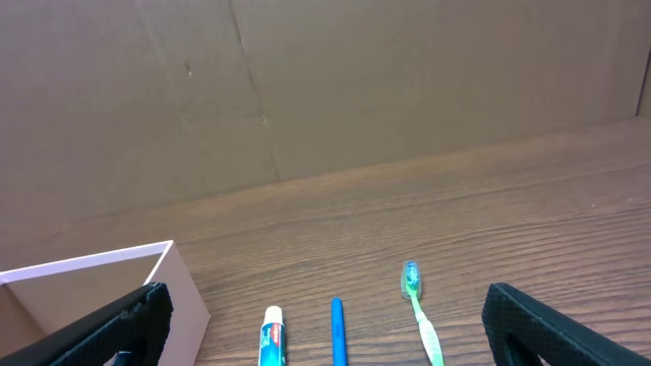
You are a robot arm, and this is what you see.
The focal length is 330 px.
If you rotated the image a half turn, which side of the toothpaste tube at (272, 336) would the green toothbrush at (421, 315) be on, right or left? left
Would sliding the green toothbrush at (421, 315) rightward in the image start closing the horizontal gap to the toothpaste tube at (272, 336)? no
